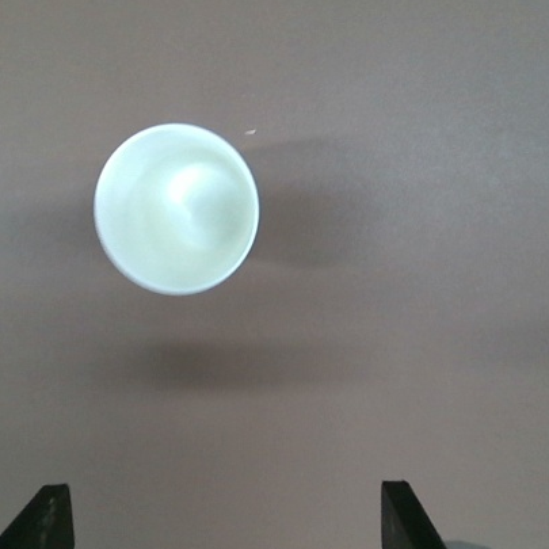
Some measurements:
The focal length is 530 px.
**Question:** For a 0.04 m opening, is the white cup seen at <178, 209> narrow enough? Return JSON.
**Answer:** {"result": false}

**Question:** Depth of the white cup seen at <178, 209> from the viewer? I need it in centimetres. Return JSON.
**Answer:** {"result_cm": 32.0}

